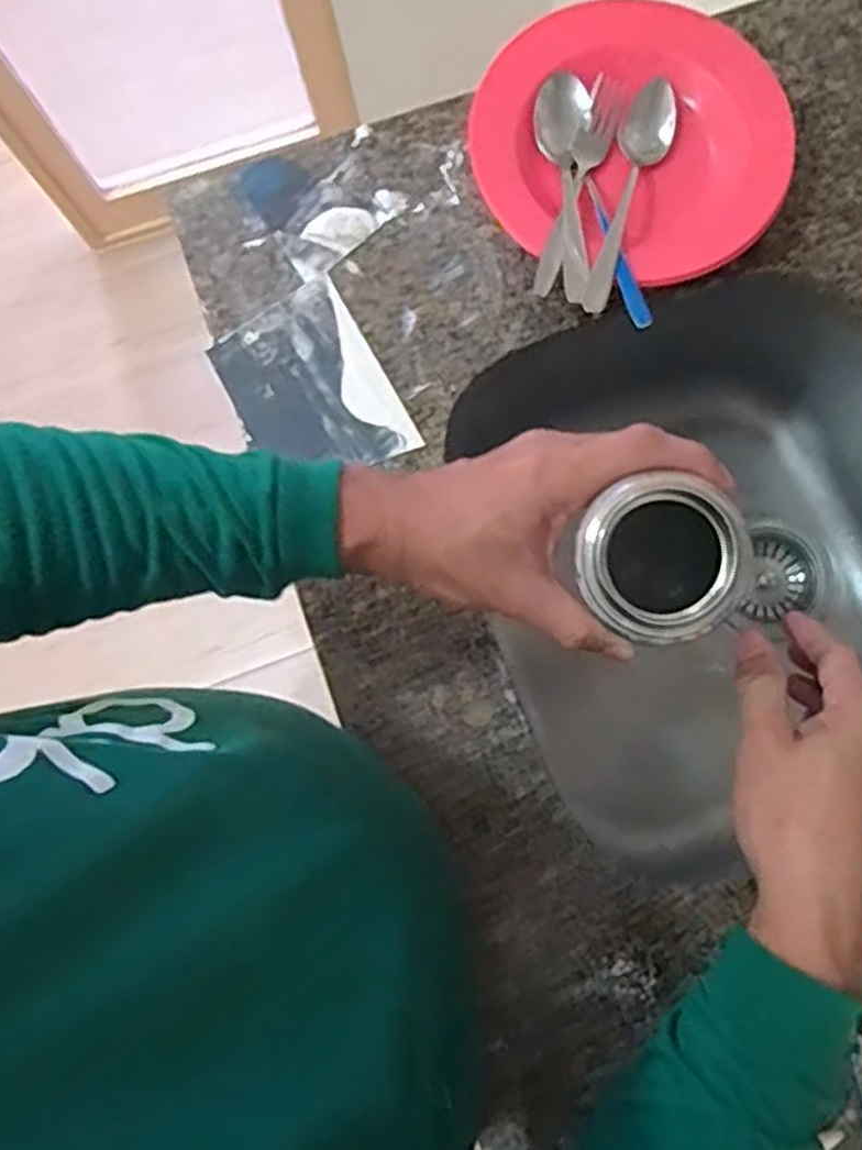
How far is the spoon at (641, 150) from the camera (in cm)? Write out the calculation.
Edge pixels: (665, 77), (586, 311)
Actual size across the view: about 17.0 cm
Apparent size = sqrt((665 - 586)^2 + (311 - 77)^2) = 247 px
Focal length: about 850 px
Depth = focal length * actual size / apparent size = 850 * 17.0 / 247 = 58.5 cm
